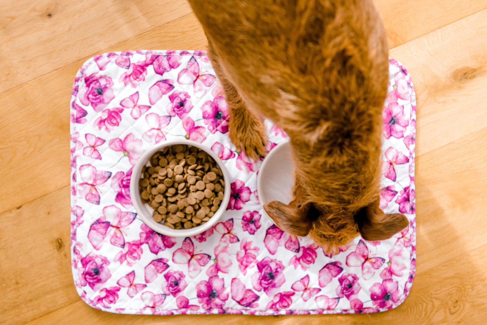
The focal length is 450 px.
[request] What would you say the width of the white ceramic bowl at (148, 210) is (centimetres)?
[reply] 13.8 cm
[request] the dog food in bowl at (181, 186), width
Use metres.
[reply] 0.120 m
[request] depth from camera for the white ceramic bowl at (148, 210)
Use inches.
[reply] 25.6 in
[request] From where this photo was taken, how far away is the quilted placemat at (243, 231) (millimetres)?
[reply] 668 mm
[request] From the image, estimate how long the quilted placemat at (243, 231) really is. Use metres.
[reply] 0.539 m
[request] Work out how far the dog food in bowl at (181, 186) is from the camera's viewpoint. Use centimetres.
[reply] 63.7 cm
